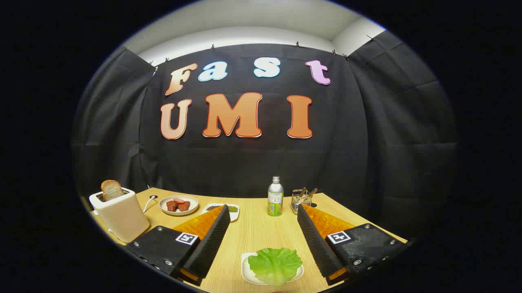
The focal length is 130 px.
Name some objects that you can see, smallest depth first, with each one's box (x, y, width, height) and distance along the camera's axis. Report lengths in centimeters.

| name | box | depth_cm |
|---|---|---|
| brown meat piece | [166, 201, 12, 11] | 46.7 |
| green silver bottle | [268, 176, 16, 40] | 50.8 |
| white round plate | [159, 195, 40, 21] | 55.6 |
| wire basket | [291, 189, 21, 25] | 56.6 |
| pink letter sign | [305, 60, 26, 25] | 75.7 |
| orange letter sign | [165, 63, 32, 33] | 77.2 |
| orange letter sign | [203, 92, 59, 45] | 78.3 |
| orange letter sign | [287, 95, 25, 44] | 79.6 |
| orange letter sign | [160, 99, 31, 41] | 81.0 |

